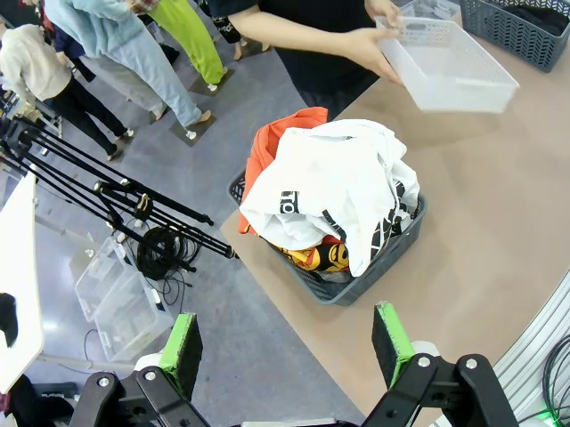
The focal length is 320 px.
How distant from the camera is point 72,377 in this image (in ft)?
6.142

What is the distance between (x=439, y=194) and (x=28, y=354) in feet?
4.696

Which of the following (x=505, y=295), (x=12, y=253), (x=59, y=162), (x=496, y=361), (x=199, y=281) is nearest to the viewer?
(x=496, y=361)

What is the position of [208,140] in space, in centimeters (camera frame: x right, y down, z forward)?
(-53.0, -52.3, 217.5)

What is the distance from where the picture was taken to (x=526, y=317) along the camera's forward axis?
41.9 centimetres

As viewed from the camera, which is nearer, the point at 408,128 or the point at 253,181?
the point at 253,181

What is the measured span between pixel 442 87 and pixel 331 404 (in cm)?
131.9

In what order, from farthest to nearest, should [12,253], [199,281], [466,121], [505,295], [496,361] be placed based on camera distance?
1. [199,281]
2. [12,253]
3. [466,121]
4. [505,295]
5. [496,361]

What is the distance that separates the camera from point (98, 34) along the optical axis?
1.311 meters

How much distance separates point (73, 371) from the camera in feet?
6.217

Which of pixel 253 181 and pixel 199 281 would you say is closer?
pixel 253 181

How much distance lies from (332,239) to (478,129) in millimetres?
406

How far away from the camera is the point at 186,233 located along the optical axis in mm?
1598

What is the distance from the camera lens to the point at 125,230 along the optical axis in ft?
4.293

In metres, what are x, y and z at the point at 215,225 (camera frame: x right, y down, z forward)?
(-0.401, 0.063, 1.855)

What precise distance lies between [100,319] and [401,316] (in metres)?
1.983

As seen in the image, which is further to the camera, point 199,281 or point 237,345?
point 199,281

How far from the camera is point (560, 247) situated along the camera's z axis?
0.429 m

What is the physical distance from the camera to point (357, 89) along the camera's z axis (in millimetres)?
896

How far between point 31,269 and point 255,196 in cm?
123.1

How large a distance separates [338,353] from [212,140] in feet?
6.199

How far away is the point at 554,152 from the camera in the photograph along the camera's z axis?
48.9cm

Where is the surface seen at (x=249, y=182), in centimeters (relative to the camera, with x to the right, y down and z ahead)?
(-5.9, -5.4, 54.0)
